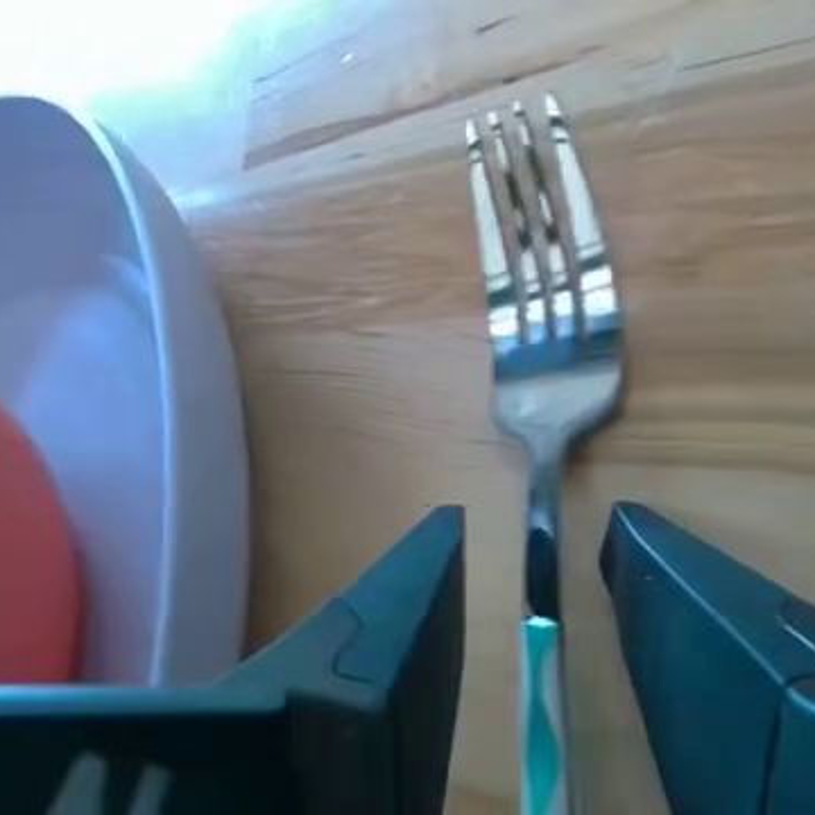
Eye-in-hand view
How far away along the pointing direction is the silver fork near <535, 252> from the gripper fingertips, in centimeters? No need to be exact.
3 cm.
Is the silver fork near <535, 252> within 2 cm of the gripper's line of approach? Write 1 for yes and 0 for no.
0
